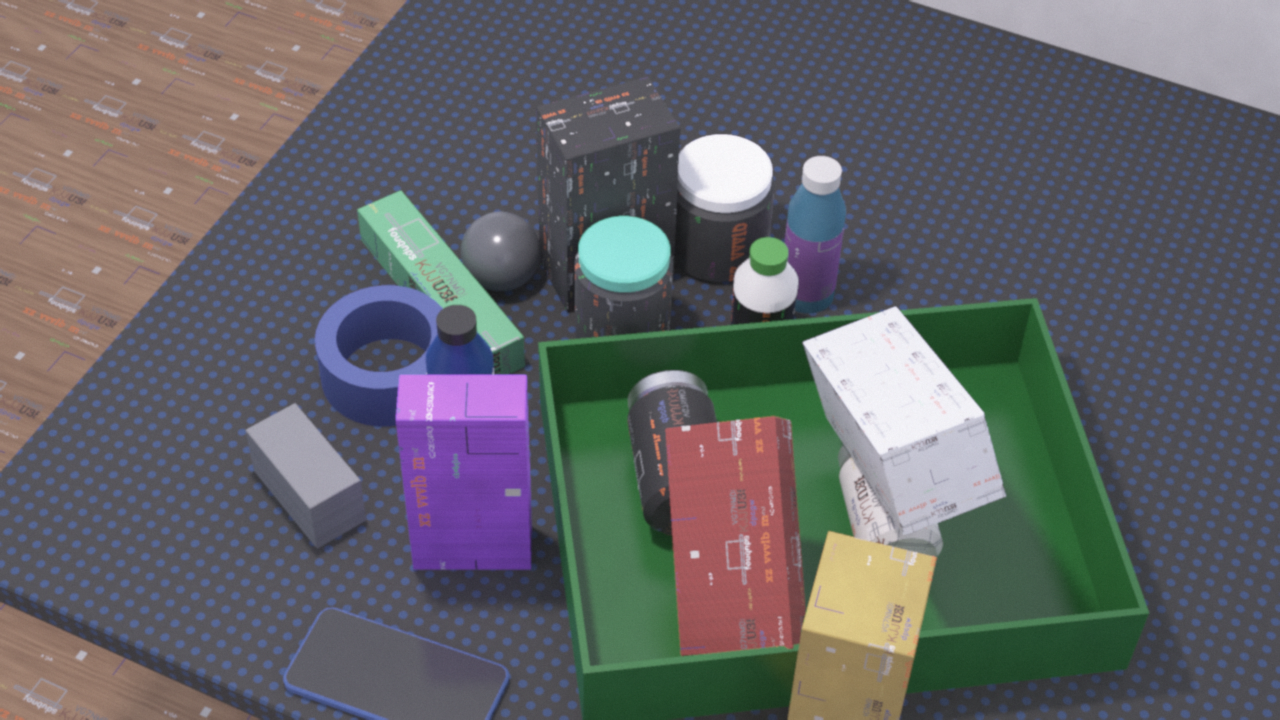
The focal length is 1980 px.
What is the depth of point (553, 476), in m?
1.50
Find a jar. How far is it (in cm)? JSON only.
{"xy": [622, 279], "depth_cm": 153.8}
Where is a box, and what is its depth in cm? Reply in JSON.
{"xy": [603, 170], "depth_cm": 154.8}
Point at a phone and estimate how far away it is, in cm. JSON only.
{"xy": [391, 673], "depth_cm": 142.0}
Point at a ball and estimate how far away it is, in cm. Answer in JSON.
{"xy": [500, 251], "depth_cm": 162.4}
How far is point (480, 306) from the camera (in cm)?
161.0
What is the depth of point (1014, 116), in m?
1.83
